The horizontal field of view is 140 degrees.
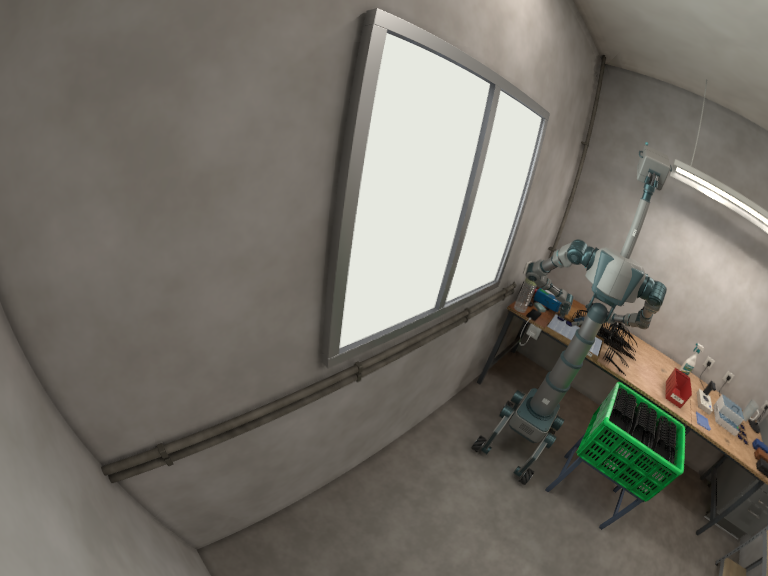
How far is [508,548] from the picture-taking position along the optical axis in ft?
3.924

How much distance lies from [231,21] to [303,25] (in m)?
0.141

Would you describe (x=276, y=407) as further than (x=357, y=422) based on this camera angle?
No

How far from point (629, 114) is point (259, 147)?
253.2 centimetres

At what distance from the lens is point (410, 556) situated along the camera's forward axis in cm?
115.6

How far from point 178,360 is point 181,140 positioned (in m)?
0.462

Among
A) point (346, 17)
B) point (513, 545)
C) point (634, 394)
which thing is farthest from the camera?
point (634, 394)

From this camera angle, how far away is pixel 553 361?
2.554 meters

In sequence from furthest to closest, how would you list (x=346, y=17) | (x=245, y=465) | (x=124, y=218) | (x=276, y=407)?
(x=245, y=465) > (x=276, y=407) > (x=346, y=17) > (x=124, y=218)

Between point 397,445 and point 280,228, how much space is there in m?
1.616

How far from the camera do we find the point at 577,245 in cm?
131.7

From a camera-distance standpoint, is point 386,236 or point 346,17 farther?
point 386,236

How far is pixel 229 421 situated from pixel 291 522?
0.932 m

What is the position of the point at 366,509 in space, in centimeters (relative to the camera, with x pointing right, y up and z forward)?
(-9.2, -117.0, 137.1)

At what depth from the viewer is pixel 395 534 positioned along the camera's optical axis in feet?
4.137

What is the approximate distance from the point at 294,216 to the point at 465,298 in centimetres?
94.9

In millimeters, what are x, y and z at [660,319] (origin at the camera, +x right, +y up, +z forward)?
(2142, -244, 1758)

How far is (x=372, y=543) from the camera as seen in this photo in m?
1.201

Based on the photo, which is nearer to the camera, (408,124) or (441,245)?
(408,124)

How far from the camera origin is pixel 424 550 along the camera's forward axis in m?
1.191

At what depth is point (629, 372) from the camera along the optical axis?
1.510 metres

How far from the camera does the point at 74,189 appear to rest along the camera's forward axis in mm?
304

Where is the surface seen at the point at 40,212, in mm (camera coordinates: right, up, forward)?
(-543, 119, 269)
